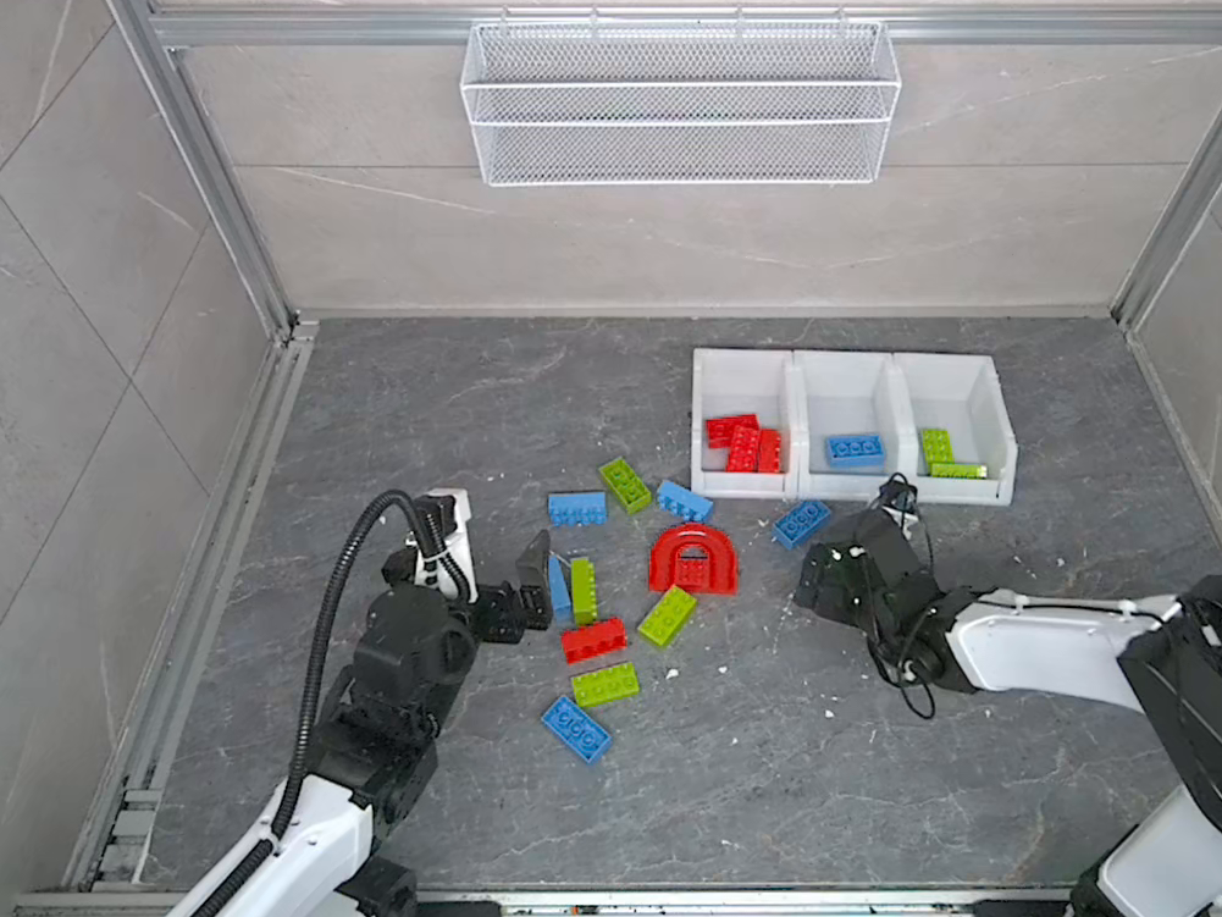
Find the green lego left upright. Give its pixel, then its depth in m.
(582, 574), 0.956 m
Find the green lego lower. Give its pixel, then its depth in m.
(601, 686), 0.891 m
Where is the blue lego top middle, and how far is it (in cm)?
(673, 498), 101.0 cm
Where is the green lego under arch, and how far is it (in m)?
(675, 608), 0.937 m
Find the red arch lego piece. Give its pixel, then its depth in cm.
(700, 558), 98.0 cm
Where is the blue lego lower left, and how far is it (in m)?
(586, 738), 0.849 m
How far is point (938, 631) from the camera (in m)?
0.674
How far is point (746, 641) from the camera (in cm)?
93.2
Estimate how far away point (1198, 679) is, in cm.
47.7
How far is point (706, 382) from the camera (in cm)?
108.0
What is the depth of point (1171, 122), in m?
1.043
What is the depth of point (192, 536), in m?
1.069
